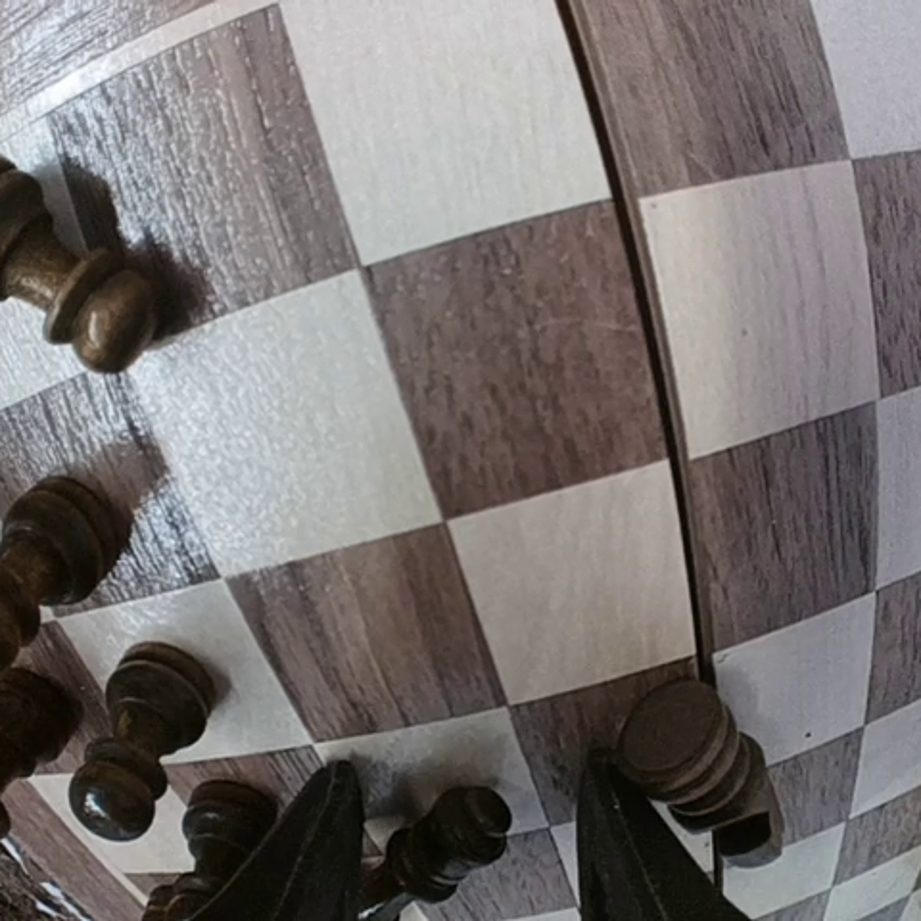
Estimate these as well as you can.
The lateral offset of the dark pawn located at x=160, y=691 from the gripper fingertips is 4.1 cm left.
